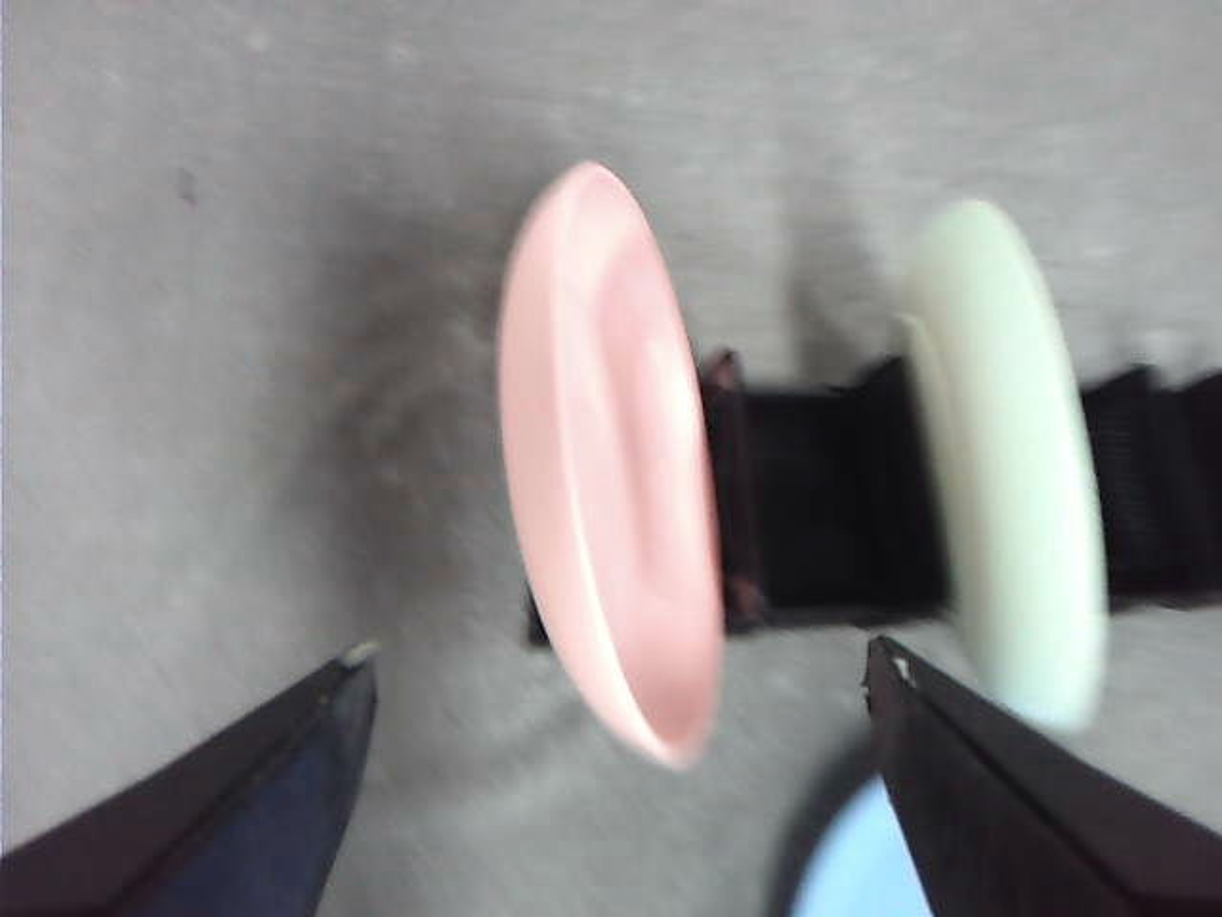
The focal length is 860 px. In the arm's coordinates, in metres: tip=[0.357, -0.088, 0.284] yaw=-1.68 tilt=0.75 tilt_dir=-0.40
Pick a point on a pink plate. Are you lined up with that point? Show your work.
Pink plate: pixel (600, 392)
Spot straight below the gripper: (469, 746)
Error right in the picture ≈ 0.033 m
Error up in the picture ≈ 0.120 m
Picture right, in the arm's axes = (cos(yaw), sin(yaw)) = (cos(-1.68), sin(-1.68)) = (-0.109, -0.994)
Picture up, in the arm's axes = (-sin(yaw), cos(yaw)) = (0.994, -0.109)
Move = error right × picture right + error up × picture up = 0.033 × (-0.109, -0.994) + 0.120 × (0.994, -0.109) = (0.116, -0.046) m
Goal = tip + move = (0.357, -0.088) + (0.116, -0.046) = (0.473, -0.134) m
Length of the move = √(0.116² + (-0.046)²) = 0.125 m
Lined up (within 0.02 m)? 0.125 ≥ 0.02, so no
